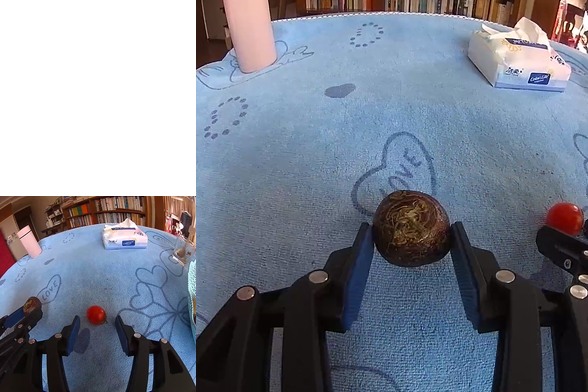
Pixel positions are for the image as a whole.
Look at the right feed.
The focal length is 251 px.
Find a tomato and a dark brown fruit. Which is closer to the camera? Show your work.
Tomato: at (565, 218), depth ≈ 14.0 cm
Dark brown fruit: at (411, 228), depth ≈ 10.9 cm
Compare the depths: 10.9 < 14.0
Closer to the camera: dark brown fruit
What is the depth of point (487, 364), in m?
0.095
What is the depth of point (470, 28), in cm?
38.1
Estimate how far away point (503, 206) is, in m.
0.168
